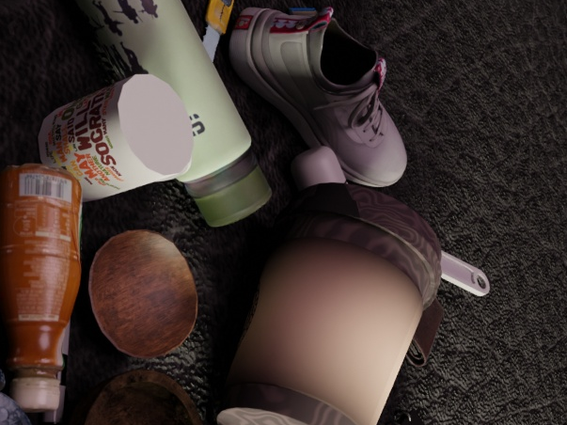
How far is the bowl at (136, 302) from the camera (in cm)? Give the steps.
Endpoints: (142, 229), (142, 358)
Real span ~ 10.3 cm
Apparent span = 358 - 229 = 129 px
Focal length ~ 860 px
Distance from the camera = focal length * real span / apparent span = 860 * 10.3 / 129 = 68.7 cm
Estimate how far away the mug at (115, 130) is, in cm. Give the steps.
Endpoints: (44, 164), (185, 108)
Real span ~ 11.7 cm
Apparent span = sqrt((185 - 44)**2 + (164 - 108)**2) = 152 px
Distance from the camera = focal length * real span / apparent span = 860 * 11.7 / 152 = 66.2 cm
